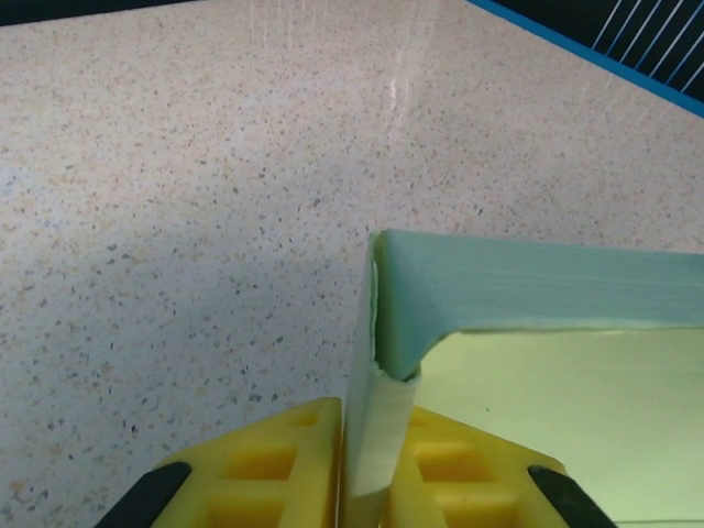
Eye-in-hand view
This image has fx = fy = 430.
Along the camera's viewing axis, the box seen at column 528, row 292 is 63 mm out.
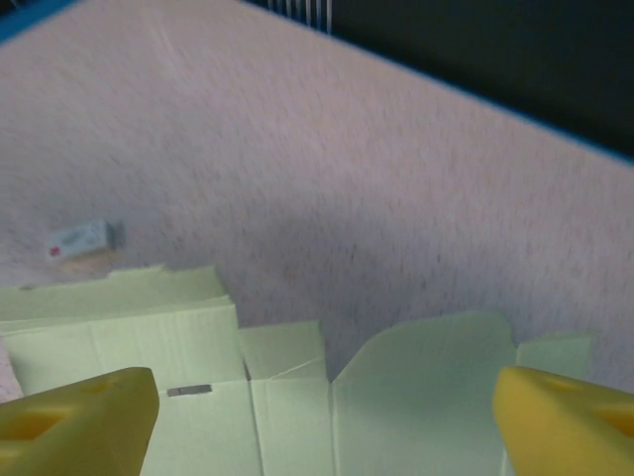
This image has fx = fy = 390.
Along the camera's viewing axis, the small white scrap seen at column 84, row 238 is 368 mm out.
